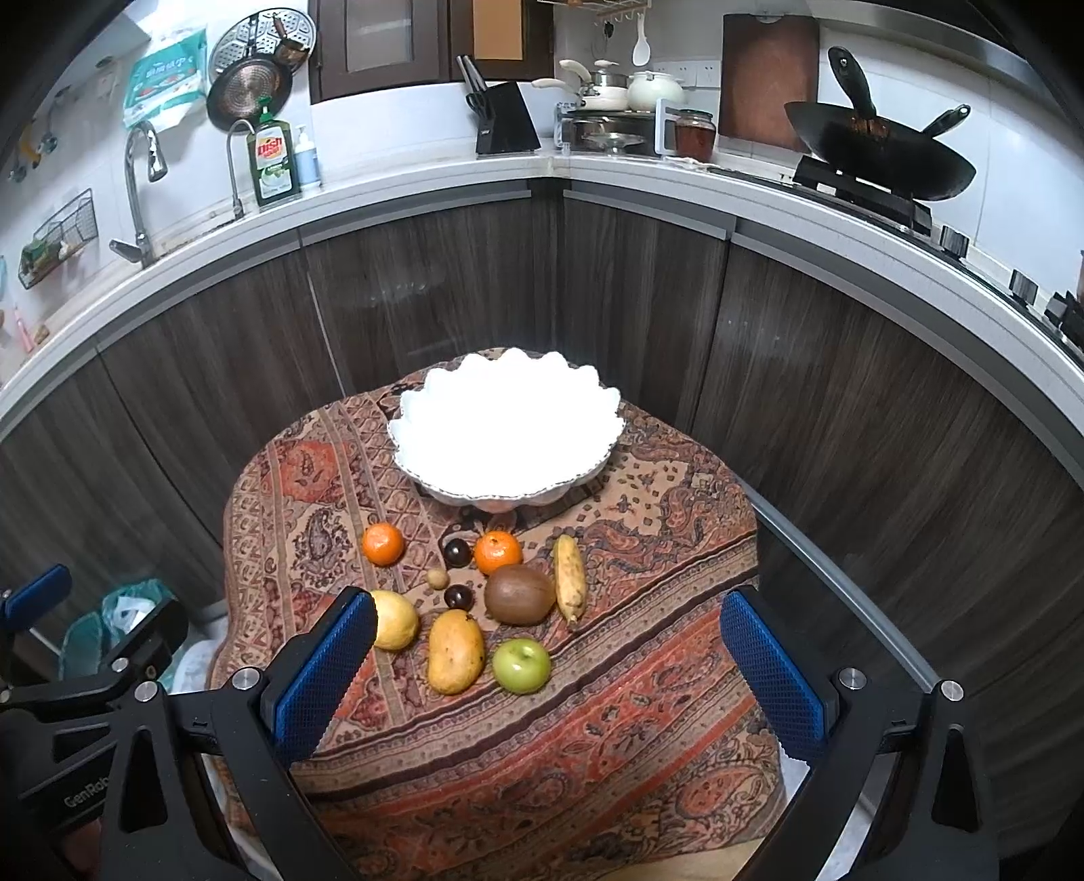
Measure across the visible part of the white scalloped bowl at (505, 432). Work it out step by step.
Physical span ≈ 27.2 cm
Edge pixels: (393, 445), (617, 413)
Apparent span = √((617 − 393)² + (445 − 413)²) = 226 px
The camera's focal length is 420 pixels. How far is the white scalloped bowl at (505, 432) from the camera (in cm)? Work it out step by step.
Depth = focal length × physical span / apparent span = 420 × 27.2 / 226 = 50.5 cm
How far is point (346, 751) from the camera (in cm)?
26.8
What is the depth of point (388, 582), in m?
0.400
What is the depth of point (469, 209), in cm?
59.0
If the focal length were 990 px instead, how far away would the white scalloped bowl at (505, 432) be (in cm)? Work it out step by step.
Depth = focal length × physical span / apparent span = 990 × 27.2 / 226 = 119.2 cm
